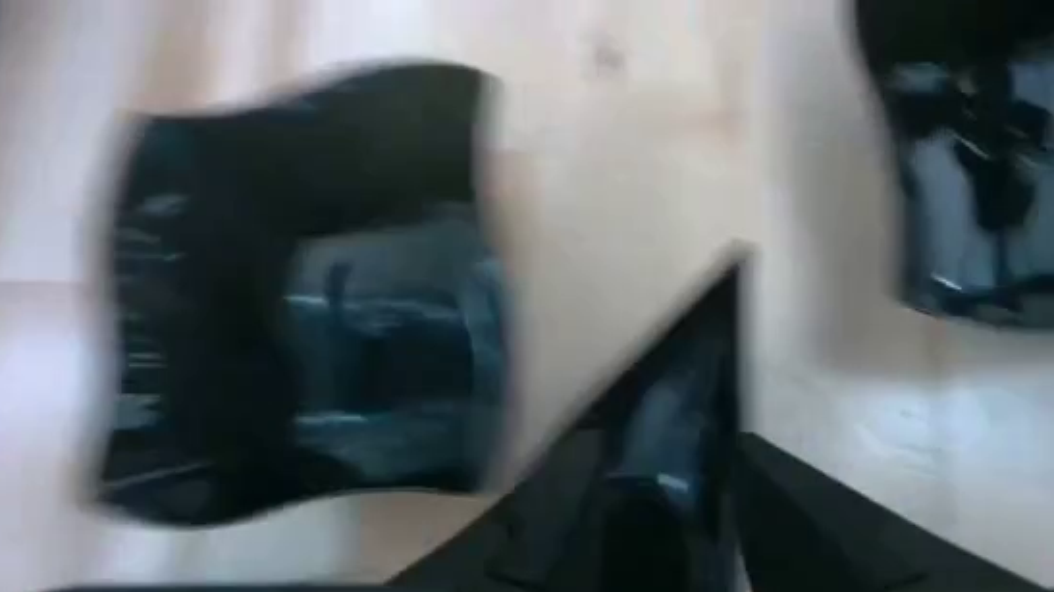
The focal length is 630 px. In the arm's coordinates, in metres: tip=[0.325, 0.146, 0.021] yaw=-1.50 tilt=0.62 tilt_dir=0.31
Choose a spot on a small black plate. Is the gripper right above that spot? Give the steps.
Small black plate: at (638, 519)
Spot straight below the gripper: (672, 461)
Offset right in the picture ≈ -0.006 m
Offset up in the picture ≈ -0.011 m
Picture right, in the arm's axes = (cos(yaw), sin(yaw)) = (cos(-1.50), sin(-1.50)) = (0.071, -0.997)
Picture up, in the arm's axes = (-sin(yaw), cos(yaw)) = (0.997, 0.071)
Move = offset right × picture right + offset up × picture up = -0.006 × (0.071, -0.997) + (-0.011) × (0.997, 0.071) = (-0.011, 0.005) m
Target = tip + move = (0.325, 0.146) + (-0.011, 0.005) = (0.314, 0.151) m
Length of the move = √((-0.011)² + 0.005²) = 0.012 m
Lined up (within 0.02 m)? 0.012 < 0.02, so yes
